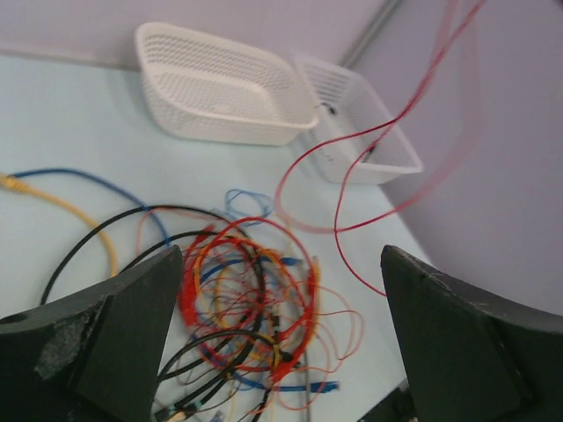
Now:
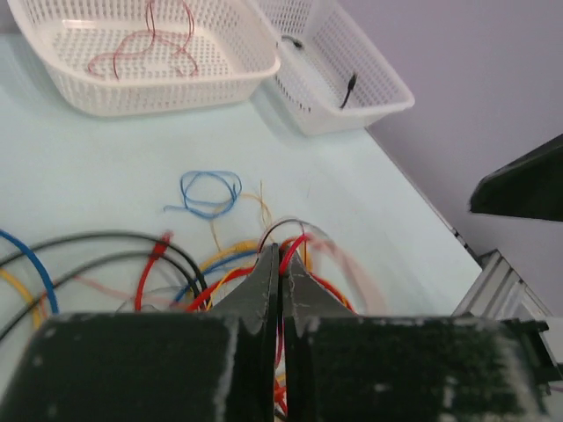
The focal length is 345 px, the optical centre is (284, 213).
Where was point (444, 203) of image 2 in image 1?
[441, 260]
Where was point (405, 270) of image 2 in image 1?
hidden
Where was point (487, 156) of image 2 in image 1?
[480, 222]
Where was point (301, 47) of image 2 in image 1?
[334, 114]
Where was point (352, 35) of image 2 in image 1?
[377, 110]
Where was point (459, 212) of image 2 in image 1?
[453, 270]
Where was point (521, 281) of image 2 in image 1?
hidden
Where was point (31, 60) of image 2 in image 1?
[135, 89]
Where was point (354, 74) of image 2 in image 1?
[375, 140]
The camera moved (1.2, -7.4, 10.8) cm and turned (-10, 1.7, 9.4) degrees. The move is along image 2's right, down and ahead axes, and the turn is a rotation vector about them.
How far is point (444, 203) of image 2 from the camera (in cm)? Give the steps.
In image 1: (441, 260)
Lens distortion: small
With the camera's turn undone = (441, 260) rotated by (10, -1.7, -9.4) degrees = (429, 175)
Parallax in y = 175 - 203 = -28 px
Pixels from centre = 175 - 213 = -38 px
Depth = (focal length × move down - pixels from centre × move ahead) / parallax = (345 × (-7.4) - (-38) × 10.8) / (-28) = (-2553 - (-410.4)) / (-28) = -2142.6 / (-28) = 76.5 cm
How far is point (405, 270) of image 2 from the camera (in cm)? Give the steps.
In image 1: hidden, so can't triangulate
Depth ≈ 57.7 cm
